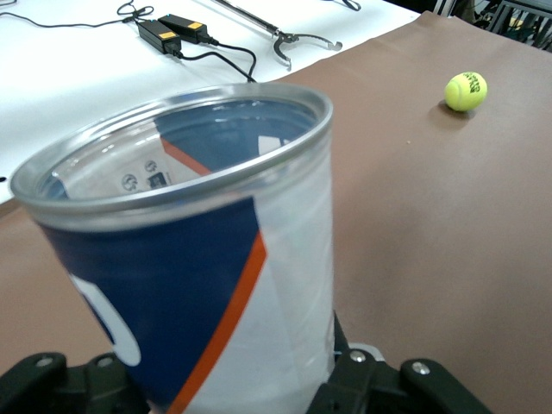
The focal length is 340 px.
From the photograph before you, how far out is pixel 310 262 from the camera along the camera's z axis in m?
0.092

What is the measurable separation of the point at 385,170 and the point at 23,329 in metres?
0.464

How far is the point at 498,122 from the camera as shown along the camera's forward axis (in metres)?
0.615

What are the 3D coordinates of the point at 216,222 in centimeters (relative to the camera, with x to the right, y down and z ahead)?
(-1.3, 0.2, 7.2)

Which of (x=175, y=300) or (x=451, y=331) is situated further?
(x=451, y=331)

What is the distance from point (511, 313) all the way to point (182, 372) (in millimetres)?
388

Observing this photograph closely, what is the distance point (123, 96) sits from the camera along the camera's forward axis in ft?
1.909

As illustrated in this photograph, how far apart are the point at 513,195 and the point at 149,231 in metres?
0.554

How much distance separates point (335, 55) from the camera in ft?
2.429

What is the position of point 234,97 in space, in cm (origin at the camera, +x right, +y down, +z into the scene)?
(-1.8, -4.6, 13.5)

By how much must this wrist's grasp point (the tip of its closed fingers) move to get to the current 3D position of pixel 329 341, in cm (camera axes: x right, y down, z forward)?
(2.8, -1.7, -4.9)

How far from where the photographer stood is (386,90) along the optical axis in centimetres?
65.2

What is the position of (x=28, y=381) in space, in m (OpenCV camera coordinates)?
(-0.070, 0.048, 0.093)

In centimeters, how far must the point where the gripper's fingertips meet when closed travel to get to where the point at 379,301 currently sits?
22.3

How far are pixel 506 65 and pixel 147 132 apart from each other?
93.7 cm

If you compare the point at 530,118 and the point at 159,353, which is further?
the point at 530,118

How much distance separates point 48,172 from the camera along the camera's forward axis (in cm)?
10.4

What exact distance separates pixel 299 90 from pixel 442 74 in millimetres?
744

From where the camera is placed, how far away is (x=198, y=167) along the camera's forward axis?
0.138 meters

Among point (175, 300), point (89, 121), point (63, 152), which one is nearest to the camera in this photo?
point (175, 300)

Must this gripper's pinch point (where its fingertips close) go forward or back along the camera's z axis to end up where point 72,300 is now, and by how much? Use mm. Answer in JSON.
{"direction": "forward", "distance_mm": 157}

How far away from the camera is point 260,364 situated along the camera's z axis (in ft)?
0.303

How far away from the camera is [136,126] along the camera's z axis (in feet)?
0.428

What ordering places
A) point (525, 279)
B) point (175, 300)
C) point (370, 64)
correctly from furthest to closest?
1. point (370, 64)
2. point (525, 279)
3. point (175, 300)

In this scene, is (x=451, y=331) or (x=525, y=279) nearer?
(x=451, y=331)

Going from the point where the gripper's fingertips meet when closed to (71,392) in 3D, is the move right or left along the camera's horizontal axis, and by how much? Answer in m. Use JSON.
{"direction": "left", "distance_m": 0.051}

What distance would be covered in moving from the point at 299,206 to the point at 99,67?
708 mm
